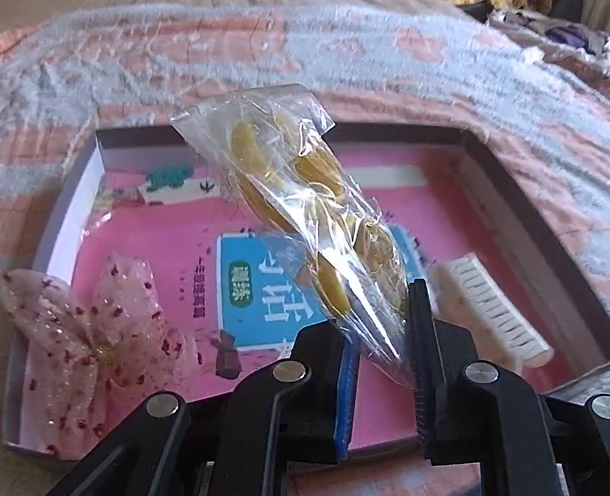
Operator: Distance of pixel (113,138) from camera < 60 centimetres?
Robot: yes
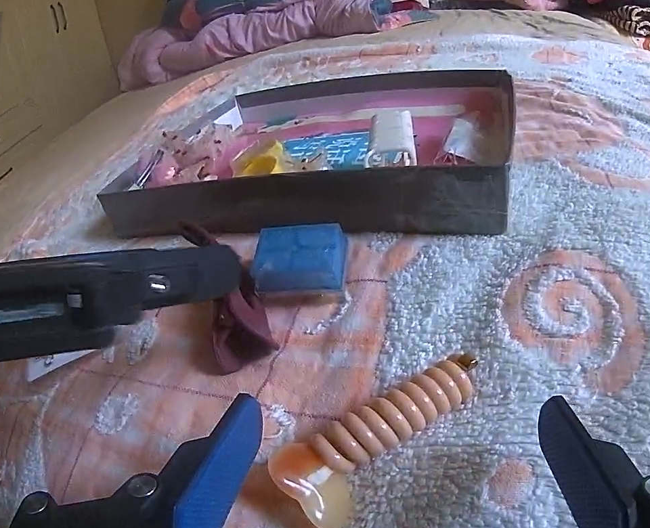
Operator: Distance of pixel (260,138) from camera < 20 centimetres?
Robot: no
